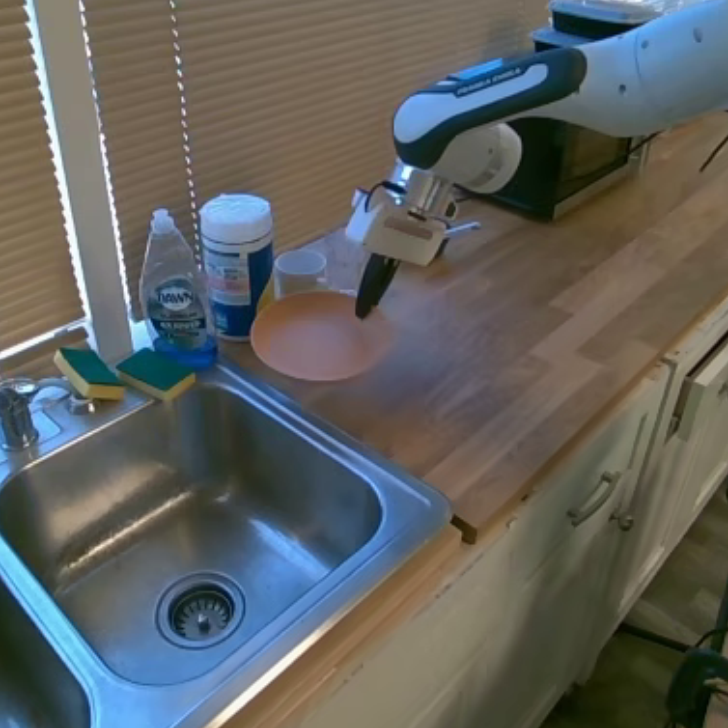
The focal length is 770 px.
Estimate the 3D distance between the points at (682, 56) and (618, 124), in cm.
9.5
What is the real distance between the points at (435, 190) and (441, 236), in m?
0.119
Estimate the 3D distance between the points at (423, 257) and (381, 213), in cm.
15.9
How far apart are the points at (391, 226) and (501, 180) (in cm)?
15.9
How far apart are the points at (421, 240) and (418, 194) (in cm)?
9.9
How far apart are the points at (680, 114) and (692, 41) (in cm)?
7.6
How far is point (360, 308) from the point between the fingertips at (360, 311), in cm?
1.0
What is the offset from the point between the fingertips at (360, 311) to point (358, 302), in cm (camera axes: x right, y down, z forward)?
-0.3, -1.4, -0.7
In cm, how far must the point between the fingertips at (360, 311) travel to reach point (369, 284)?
4.7
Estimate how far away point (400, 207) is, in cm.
104.5
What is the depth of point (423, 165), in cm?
93.4
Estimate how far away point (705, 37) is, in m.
0.722
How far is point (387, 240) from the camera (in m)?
1.055
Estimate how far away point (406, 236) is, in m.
1.087
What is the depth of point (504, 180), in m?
0.980
